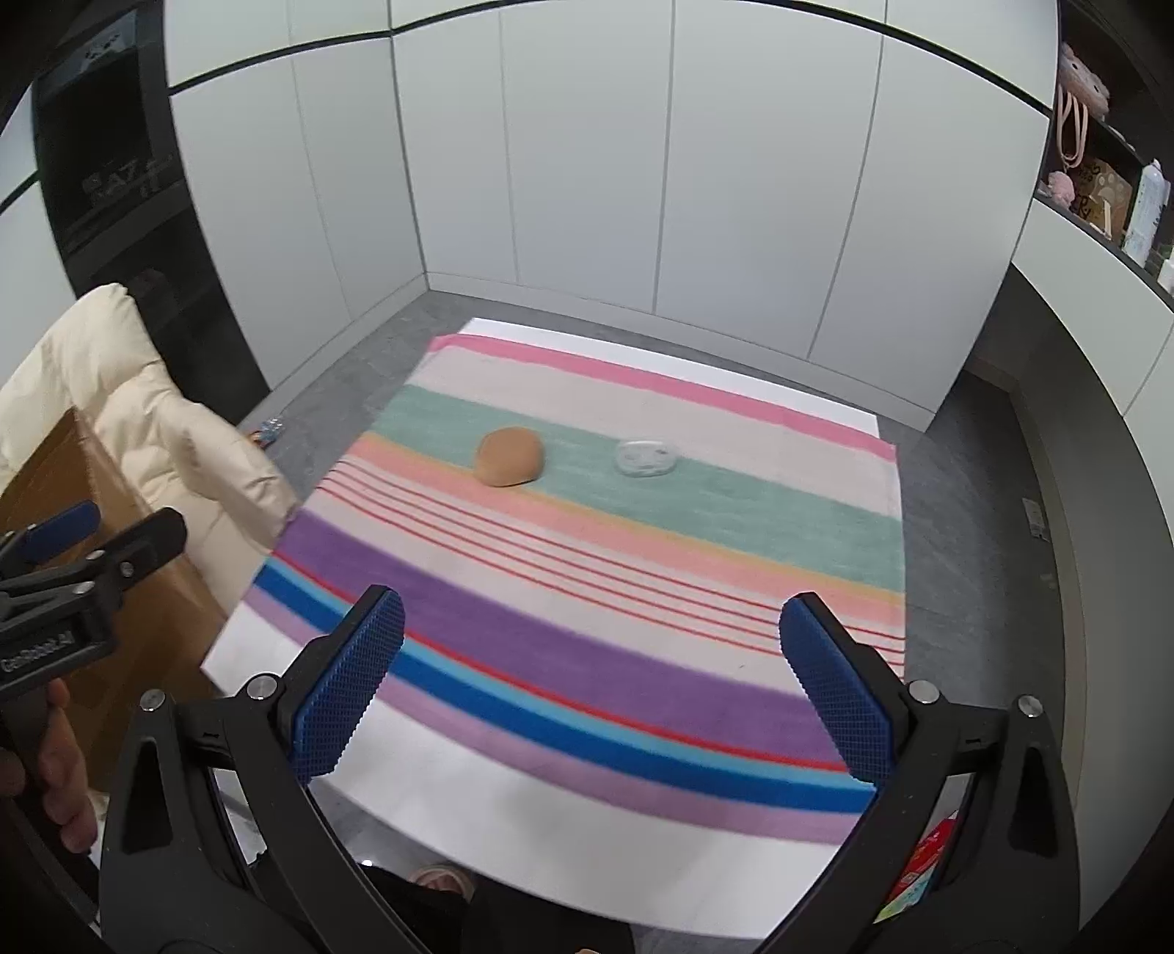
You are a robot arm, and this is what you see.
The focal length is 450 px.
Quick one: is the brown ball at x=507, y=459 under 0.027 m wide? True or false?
False
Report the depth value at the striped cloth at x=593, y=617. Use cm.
32.5 cm
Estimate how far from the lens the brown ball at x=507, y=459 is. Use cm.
40.7 cm
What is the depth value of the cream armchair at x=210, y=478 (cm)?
38.2 cm
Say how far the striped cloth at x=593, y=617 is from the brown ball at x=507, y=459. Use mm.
164 mm
